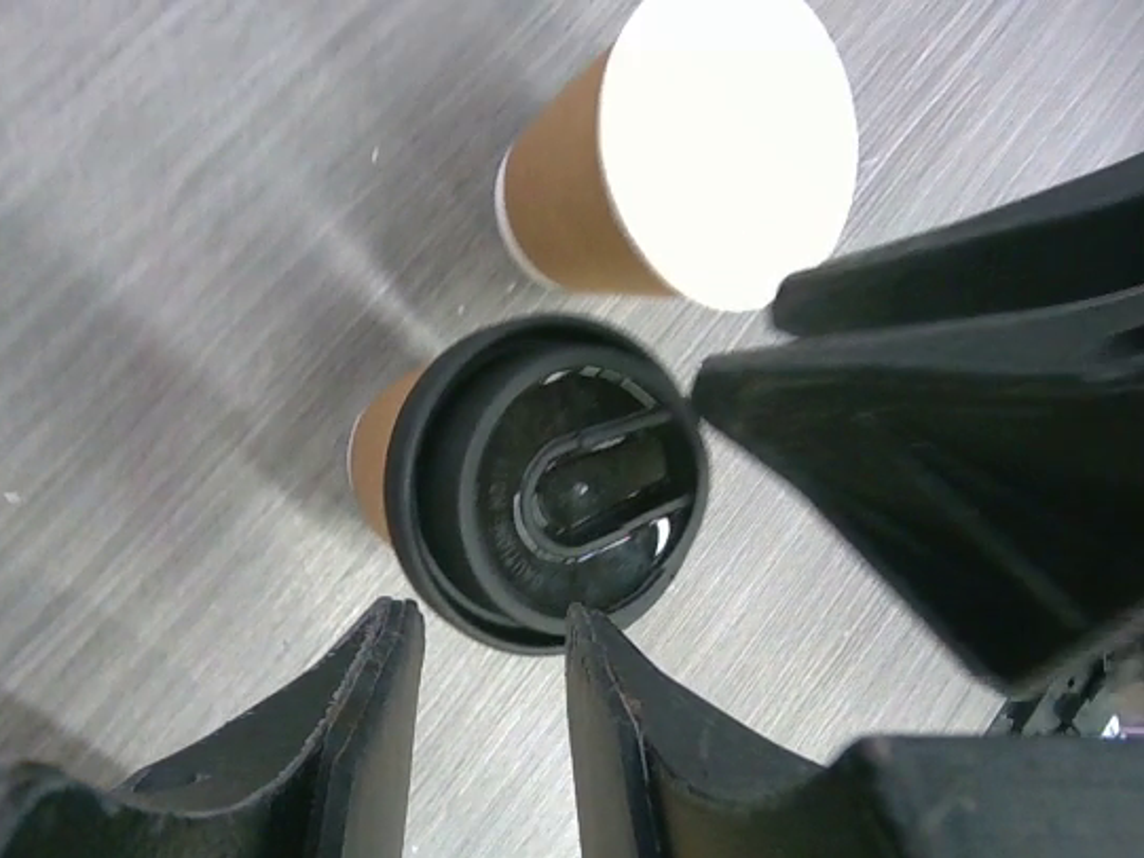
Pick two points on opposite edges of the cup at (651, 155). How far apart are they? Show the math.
Actual size ~ 10.8 cm
Edge pixels: (506, 155), (857, 155)
Size in the image = 857 - 506 = 351 px
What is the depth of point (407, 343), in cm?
28.6
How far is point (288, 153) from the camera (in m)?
0.260
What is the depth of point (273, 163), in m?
0.259
